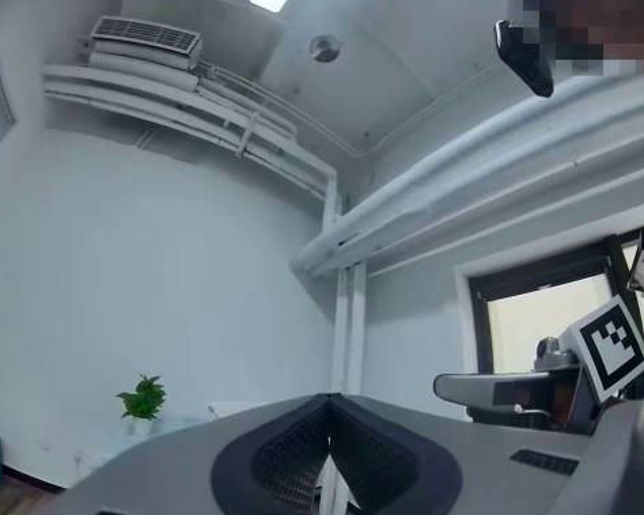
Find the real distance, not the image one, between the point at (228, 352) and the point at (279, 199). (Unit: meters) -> About 1.46 metres.
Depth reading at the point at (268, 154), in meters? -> About 1.65 metres.
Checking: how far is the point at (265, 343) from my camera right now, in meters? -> About 1.41 metres.
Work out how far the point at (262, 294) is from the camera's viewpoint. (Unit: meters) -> About 1.56 metres.
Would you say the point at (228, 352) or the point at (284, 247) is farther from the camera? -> The point at (284, 247).
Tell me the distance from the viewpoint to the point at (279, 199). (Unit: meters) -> About 2.02 metres.
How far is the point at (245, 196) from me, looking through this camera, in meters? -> About 1.80 metres.
